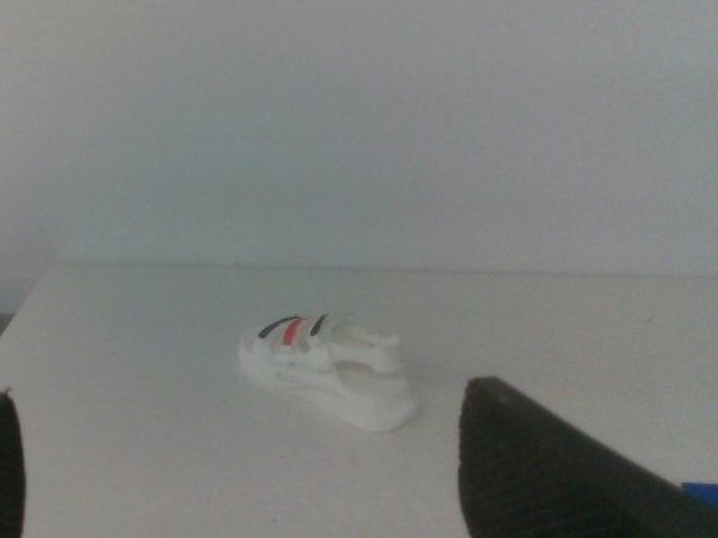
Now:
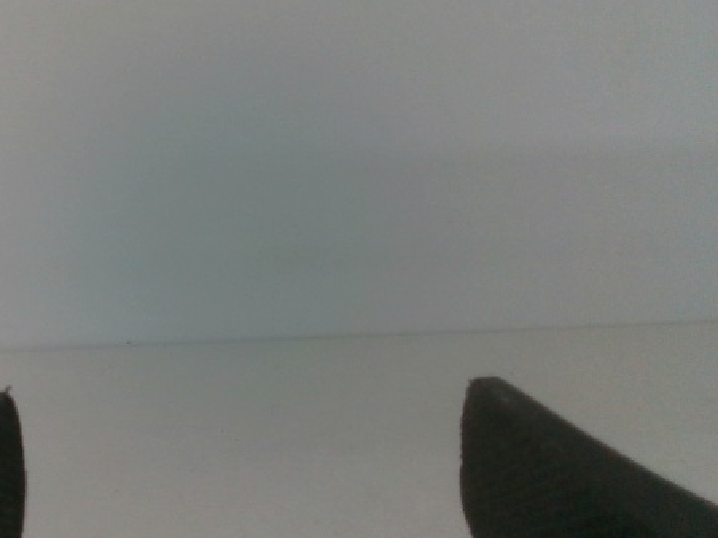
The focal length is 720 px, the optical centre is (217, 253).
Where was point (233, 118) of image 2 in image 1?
[365, 33]
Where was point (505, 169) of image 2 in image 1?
[668, 101]
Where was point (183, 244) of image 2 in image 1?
[302, 167]
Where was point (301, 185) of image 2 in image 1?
[434, 109]
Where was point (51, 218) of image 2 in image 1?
[169, 133]
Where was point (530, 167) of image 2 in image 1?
[698, 100]
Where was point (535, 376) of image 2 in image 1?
[680, 330]
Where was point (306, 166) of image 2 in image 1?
[441, 88]
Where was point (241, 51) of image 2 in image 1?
out of view
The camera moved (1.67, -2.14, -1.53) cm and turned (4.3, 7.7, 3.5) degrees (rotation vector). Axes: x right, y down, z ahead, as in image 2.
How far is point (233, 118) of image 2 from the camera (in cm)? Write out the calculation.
Match in image 1: (365, 33)
Lens distortion: small
With the camera's turn undone = (365, 33) rotated by (-4.3, -7.7, -3.5) degrees = (253, 89)
Disparity in y = 89 − 118 = -29 px
Pixels from centre = 89 − 253 = -164 px
Depth = (focal length × move down − pixels from centre × move ahead) / disparity = (720 × (-2.14) − (-164) × (-1.53)) / (-29) = (-1540.8 − 250.92) / (-29) = -1791.72 / (-29) = 61.8 cm
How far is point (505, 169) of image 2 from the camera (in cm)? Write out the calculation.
Match in image 1: (668, 101)
Lens distortion: small
With the camera's turn undone = (668, 101) rotated by (-4.3, -7.7, -3.5) degrees = (531, 143)
Disparity in x = 531 − 505 = 26 px
Pixels from centre = 531 − 217 = 314 px
Depth = (focal length × move right − pixels from centre × move ahead) / disparity = (720 × 1.67 − 314 × (-1.53)) / 26 = (1202.4 − (-480.42)) / 26 = 1682.82 / 26 = 64.7 cm
